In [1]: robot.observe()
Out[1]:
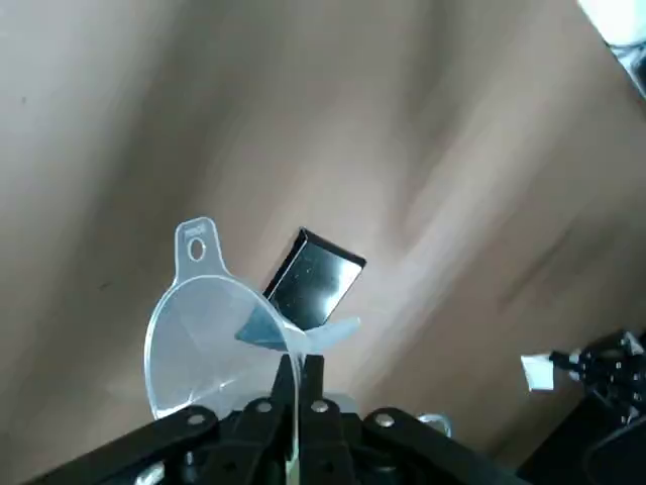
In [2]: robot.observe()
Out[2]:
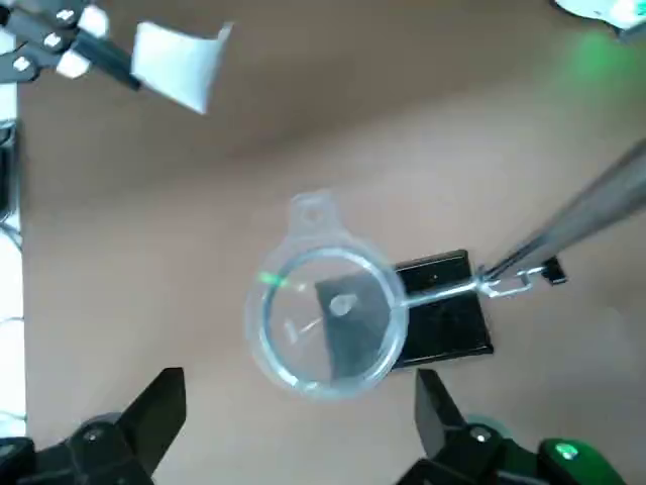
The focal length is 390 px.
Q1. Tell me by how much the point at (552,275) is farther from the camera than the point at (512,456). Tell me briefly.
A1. About 10.0 cm further away.

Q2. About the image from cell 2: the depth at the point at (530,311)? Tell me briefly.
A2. 48.8 cm from the camera.

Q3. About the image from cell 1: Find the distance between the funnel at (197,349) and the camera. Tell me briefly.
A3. About 20.1 cm from the camera.

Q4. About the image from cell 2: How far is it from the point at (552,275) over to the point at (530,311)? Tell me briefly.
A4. 33.6 cm

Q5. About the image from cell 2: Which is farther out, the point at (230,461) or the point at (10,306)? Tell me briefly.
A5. That's the point at (10,306).

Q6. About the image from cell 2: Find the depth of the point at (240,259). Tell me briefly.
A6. Approximately 58.4 cm.

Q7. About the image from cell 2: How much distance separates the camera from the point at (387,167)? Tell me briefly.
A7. I'd estimate 56.3 cm.

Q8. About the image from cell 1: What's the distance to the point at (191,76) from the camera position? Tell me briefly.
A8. Estimated at 45.2 cm.

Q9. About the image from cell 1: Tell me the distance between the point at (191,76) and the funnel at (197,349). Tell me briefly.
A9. 36.6 cm

